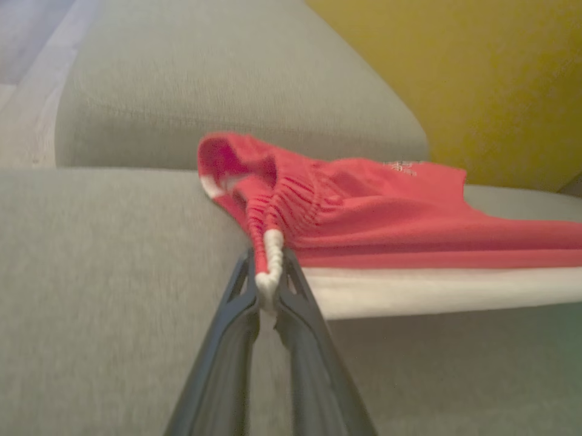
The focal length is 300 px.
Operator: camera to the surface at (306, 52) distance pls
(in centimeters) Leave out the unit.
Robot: 52.5
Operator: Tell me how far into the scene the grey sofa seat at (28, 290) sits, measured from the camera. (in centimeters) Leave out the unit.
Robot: 12.9
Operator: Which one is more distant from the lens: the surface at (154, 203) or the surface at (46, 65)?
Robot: surface at (46, 65)
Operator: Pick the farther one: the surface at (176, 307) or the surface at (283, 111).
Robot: surface at (283, 111)
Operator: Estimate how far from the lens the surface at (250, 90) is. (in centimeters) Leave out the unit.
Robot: 39.6
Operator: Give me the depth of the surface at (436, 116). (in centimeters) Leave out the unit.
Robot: 53.4
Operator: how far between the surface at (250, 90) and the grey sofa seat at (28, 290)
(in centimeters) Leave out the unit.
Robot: 34.7
